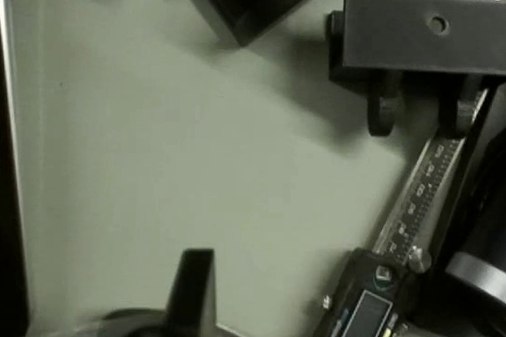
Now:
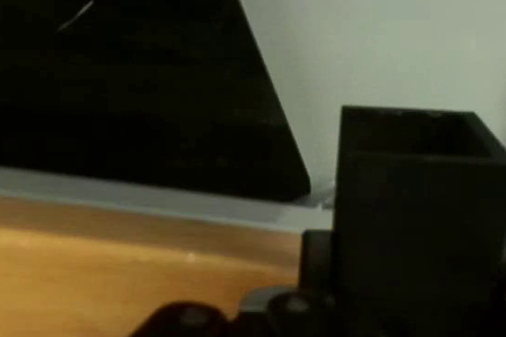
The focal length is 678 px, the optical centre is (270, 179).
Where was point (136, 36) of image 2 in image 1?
out of view
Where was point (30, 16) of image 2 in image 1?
out of view
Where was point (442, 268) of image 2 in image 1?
out of view
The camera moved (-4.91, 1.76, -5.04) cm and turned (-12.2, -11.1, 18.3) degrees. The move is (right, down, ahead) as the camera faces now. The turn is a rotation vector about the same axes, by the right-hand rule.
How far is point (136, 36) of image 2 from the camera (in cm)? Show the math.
Match in image 1: out of view, so can't triangulate
Depth by eye ≈ 30.7 cm
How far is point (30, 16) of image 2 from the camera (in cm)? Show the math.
Match in image 1: out of view, so can't triangulate
Depth by eye ≈ 30.0 cm
